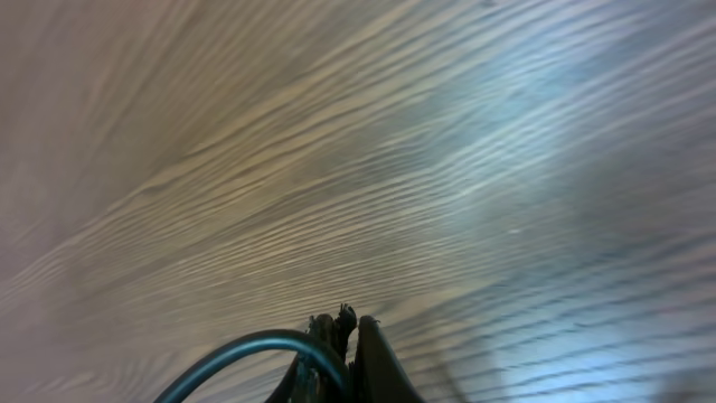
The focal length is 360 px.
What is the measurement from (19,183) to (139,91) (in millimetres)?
304

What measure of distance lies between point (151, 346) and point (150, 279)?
0.255ft

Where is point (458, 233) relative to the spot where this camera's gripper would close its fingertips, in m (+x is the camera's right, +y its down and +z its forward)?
(0.059, -0.015, 0.114)

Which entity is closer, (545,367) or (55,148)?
(545,367)

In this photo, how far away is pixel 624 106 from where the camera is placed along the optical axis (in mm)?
163

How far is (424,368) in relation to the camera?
232mm

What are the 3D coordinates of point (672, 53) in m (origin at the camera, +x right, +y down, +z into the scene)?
(0.135, -0.062, 0.153)

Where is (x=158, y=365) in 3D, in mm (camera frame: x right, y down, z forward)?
(-209, 176, 382)

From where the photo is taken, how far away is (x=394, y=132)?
21.8 centimetres

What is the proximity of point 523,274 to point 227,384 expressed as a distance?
11.00 inches

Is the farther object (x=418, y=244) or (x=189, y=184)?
(x=189, y=184)

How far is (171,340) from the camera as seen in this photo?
0.36m

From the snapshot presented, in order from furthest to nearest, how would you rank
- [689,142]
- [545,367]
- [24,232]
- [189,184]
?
[24,232]
[189,184]
[545,367]
[689,142]

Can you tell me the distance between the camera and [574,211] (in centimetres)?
17.9

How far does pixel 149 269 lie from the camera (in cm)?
36.3

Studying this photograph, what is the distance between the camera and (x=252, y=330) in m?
0.30

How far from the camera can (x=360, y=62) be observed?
22.1cm

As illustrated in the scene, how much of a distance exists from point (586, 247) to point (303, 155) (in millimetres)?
176

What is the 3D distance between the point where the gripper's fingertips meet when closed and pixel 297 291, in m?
0.19

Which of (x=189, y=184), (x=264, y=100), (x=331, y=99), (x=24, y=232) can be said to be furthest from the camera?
(x=24, y=232)

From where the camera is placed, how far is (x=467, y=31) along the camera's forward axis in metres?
0.19

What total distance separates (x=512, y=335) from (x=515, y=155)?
10.0cm

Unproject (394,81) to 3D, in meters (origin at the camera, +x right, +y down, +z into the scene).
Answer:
(0.023, -0.069, 0.213)

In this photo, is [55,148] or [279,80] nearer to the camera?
[279,80]

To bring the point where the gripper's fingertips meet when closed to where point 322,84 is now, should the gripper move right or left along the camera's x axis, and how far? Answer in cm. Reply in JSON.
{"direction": "left", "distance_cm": 2.1}

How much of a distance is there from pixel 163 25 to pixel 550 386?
37.9cm

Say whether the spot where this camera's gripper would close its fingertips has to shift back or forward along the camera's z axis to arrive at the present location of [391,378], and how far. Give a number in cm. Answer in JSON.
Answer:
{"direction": "back", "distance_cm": 3.4}
